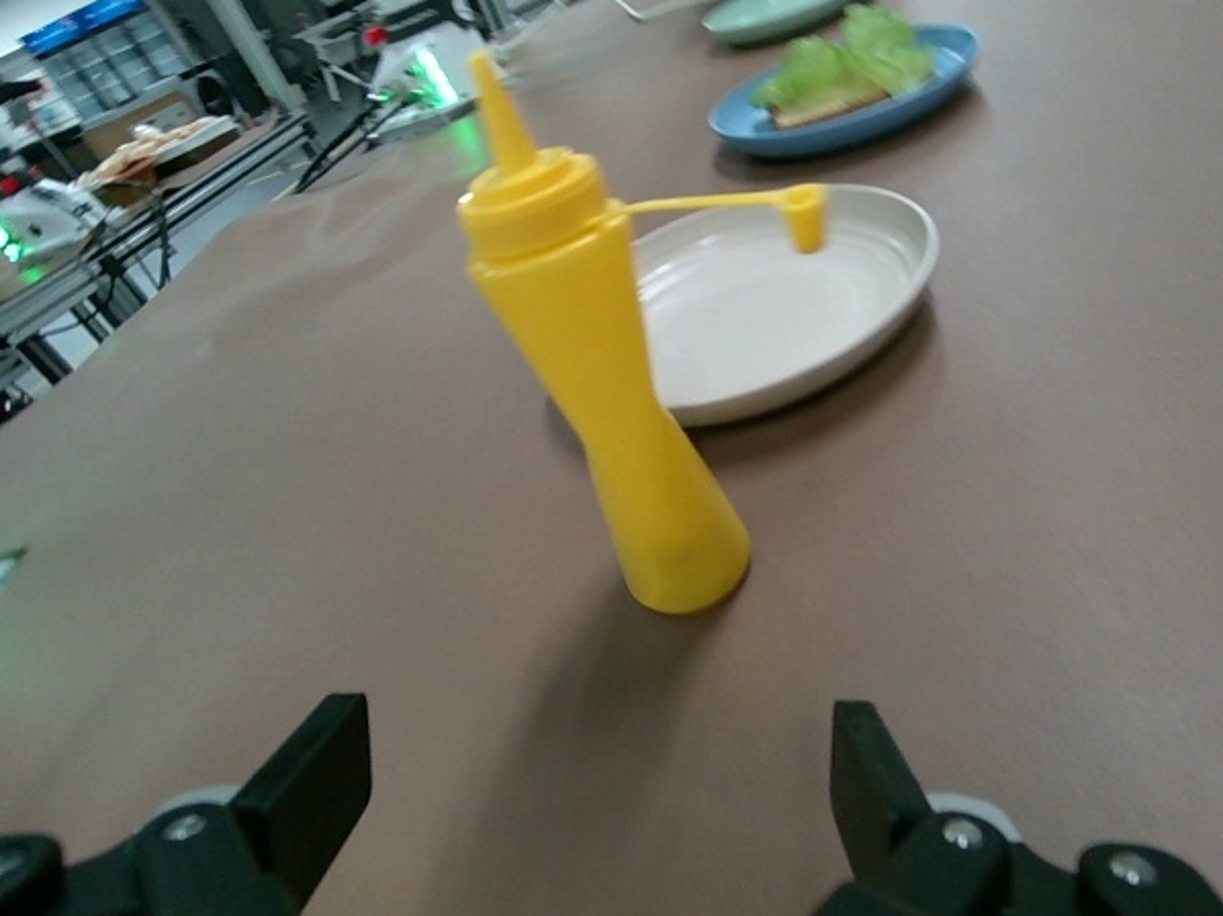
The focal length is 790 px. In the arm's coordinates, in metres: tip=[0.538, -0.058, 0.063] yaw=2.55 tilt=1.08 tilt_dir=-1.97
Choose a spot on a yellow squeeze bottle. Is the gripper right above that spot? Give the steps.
Yellow squeeze bottle: pixel (553, 266)
Where the gripper would land: (707, 857)
Error right in the image: about 0.008 m (measured in the arm's xy plane; from this camera angle, the point appears left of the landing spot)
Error up in the image: about 0.084 m
Image right, in the arm's axes = (cos(yaw), sin(yaw)) = (cos(2.55), sin(2.55)) = (-0.830, 0.558)
Image up, in the arm's axes = (-sin(yaw), cos(yaw)) = (-0.558, -0.830)
Move = error right * image right + error up * image up = 0.008 * (-0.830, 0.558) + 0.084 * (-0.558, -0.830) = (-0.054, -0.065) m
Target = tip + move = (0.538, -0.058) + (-0.054, -0.065) = (0.484, -0.123) m
Length of the move = sqrt((-0.054)^2 + (-0.065)^2) = 0.085 m
Lined up (within 0.02 m)? 0.085 >= 0.02, so no
